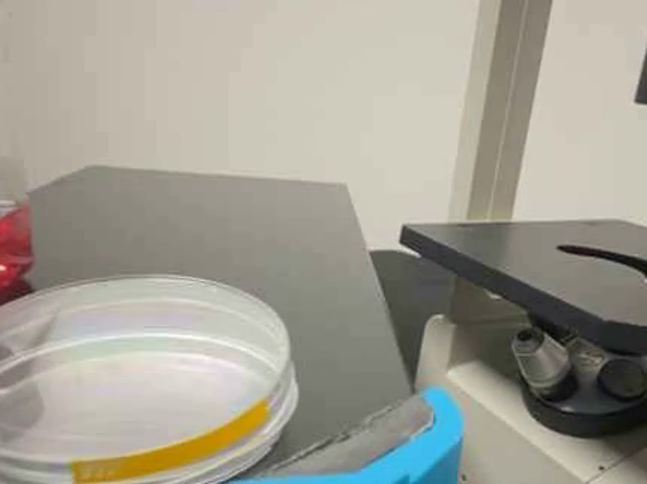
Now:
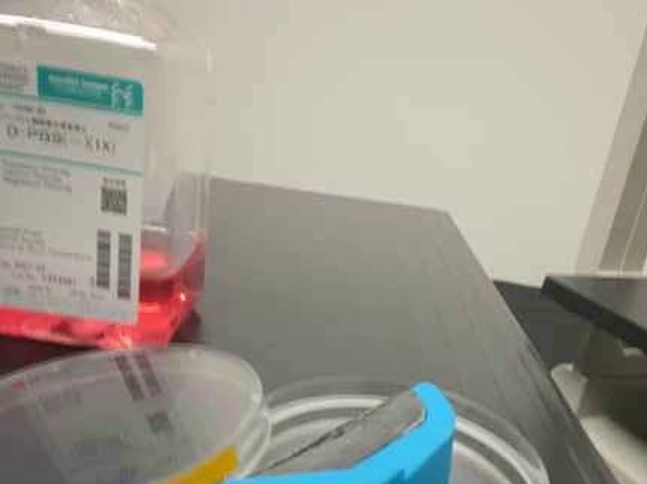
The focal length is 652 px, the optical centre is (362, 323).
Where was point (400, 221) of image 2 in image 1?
[288, 194]
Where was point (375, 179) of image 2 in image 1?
[290, 164]
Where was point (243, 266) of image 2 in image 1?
[96, 240]
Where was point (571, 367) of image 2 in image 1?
[441, 317]
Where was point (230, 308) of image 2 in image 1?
[65, 277]
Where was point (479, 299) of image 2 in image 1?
[342, 256]
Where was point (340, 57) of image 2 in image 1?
[241, 43]
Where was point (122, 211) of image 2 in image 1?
out of view
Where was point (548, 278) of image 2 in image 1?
[406, 228]
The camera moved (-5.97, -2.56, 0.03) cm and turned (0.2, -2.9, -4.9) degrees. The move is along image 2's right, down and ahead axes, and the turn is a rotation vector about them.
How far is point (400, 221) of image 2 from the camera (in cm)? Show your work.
Same point in image 1: (288, 194)
Lens distortion: small
Without the rotation = (288, 194) rotated by (-0.2, 2.9, 4.9) degrees = (332, 192)
Disparity in x = 332 − 400 = -68 px
Pixels from centre = 332 − 362 = -30 px
Depth = (focal length × move right − pixels from centre × move ahead) / disparity = (652 × (-5.97) − (-30) × 0.03) / (-68) = (-3892.44 − (-0.9)) / (-68) = -3891.54 / (-68) = 57.2 cm
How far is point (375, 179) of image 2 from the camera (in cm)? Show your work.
Same point in image 1: (290, 164)
Lens distortion: small
Without the rotation = (290, 164) rotated by (-0.2, 2.9, 4.9) degrees = (337, 163)
Disparity in x = 337 − 375 = -38 px
Pixels from centre = 337 − 362 = -25 px
Depth = (focal length × move right − pixels from centre × move ahead) / disparity = (652 × (-5.97) − (-25) × 0.03) / (-38) = (-3892.44 − (-0.75)) / (-38) = -3891.69 / (-38) = 102.4 cm
